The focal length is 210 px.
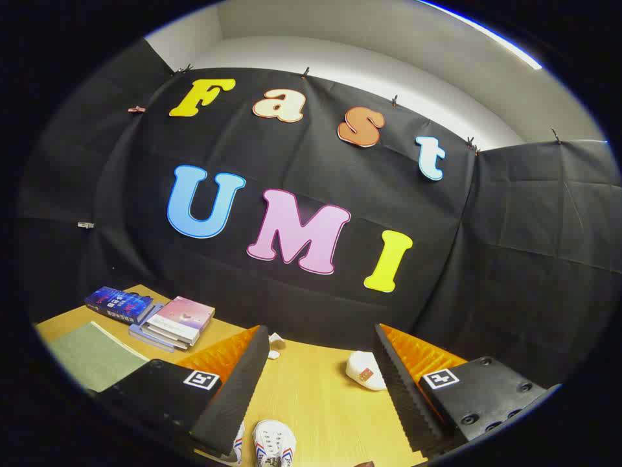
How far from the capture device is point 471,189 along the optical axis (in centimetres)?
94.2

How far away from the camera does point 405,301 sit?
35.38 inches

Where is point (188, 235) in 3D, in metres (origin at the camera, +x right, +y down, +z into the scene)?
(-0.518, 0.006, 0.796)

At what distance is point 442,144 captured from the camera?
0.92 meters

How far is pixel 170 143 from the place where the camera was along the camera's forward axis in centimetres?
77.8

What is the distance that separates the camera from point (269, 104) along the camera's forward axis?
81.8cm

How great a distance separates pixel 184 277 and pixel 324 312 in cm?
64.5

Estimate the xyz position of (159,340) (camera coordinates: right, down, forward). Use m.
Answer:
(-0.455, 0.350, 0.425)

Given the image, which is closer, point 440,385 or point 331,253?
point 440,385

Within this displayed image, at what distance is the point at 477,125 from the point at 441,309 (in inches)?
57.38

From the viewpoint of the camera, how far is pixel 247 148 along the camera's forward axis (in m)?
0.81

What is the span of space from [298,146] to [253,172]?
0.744 ft

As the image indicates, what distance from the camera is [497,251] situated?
0.70 meters

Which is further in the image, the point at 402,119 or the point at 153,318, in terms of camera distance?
the point at 402,119

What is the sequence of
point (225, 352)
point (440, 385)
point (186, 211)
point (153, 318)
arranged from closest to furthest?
point (440, 385), point (225, 352), point (153, 318), point (186, 211)

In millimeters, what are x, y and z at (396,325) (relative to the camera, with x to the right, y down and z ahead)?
(416, 519, 899)

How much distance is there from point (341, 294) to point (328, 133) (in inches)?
31.61

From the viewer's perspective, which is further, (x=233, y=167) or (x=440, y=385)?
(x=233, y=167)

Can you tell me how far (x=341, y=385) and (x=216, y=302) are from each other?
2.047 ft

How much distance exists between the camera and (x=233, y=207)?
31.90 inches

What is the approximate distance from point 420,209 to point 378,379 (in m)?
0.82

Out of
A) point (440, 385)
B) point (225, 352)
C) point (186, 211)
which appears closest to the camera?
point (440, 385)

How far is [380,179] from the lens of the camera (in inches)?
34.42
